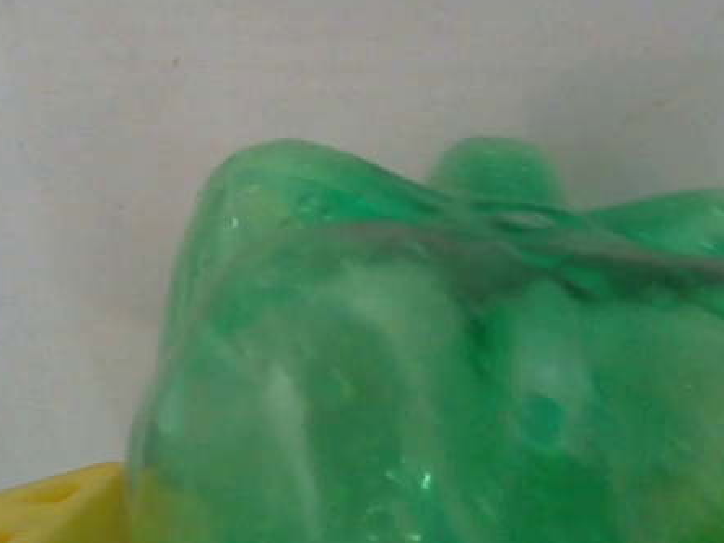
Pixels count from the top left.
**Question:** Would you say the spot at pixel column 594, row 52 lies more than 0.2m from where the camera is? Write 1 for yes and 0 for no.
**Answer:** 0

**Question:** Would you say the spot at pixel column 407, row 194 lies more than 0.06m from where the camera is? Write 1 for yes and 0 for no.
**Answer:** 1

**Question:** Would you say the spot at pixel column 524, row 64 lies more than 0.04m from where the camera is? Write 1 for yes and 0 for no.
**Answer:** 1

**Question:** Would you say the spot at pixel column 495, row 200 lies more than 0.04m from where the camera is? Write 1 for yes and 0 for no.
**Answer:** 1

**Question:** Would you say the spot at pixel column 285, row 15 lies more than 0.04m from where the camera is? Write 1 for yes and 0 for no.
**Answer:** 1

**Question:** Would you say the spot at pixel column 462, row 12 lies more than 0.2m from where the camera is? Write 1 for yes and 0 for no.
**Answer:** 0

